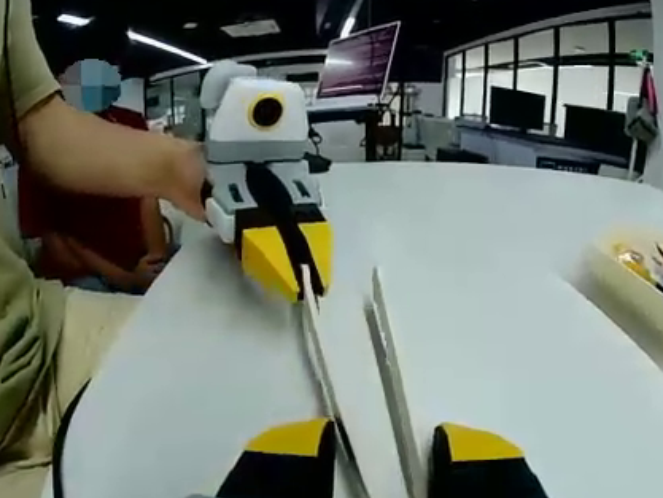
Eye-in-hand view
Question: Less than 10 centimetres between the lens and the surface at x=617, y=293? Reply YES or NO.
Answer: NO.

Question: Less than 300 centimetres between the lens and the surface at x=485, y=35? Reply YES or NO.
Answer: NO.

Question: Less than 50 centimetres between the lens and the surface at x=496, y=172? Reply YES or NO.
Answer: NO.

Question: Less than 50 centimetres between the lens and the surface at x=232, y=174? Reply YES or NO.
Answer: YES.

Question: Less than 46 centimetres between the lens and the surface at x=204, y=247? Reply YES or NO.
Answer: YES.

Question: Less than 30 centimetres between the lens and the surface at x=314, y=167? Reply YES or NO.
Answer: NO.

